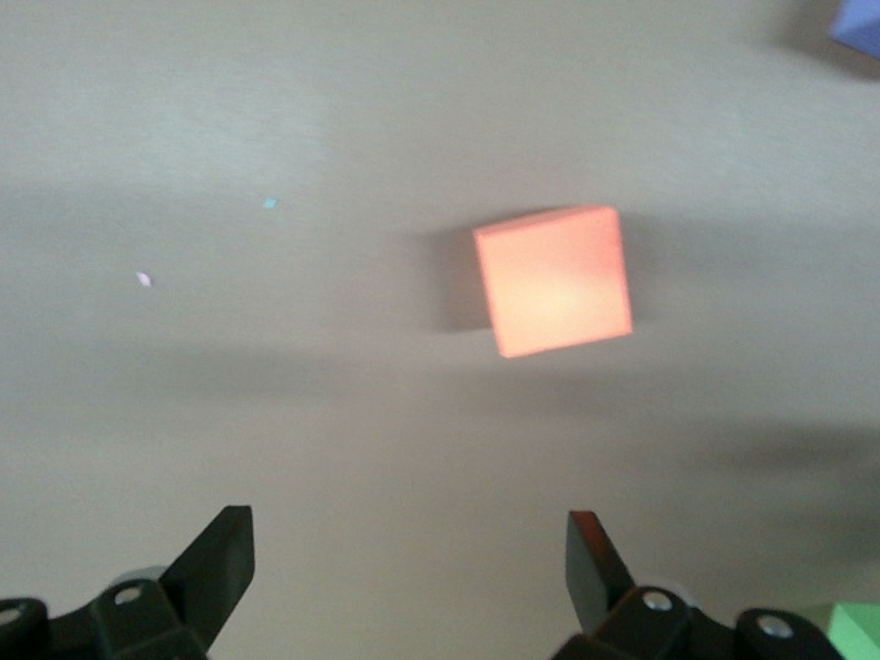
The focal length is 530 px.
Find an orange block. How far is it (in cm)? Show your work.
Location: (554, 274)
Edge pixels: (487, 293), (623, 266)
Span in the image = sqrt((623 - 487)**2 + (293 - 266)**2) = 139 px
Actual span ~ 6.4 cm
Distance from the camera = focal length * actual span / span in the image = 530 * 6.4 / 139 = 24.4 cm
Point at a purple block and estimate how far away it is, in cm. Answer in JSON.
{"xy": [857, 26], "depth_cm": 25.7}
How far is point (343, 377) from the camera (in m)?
0.326
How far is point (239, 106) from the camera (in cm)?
28.6
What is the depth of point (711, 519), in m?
0.348
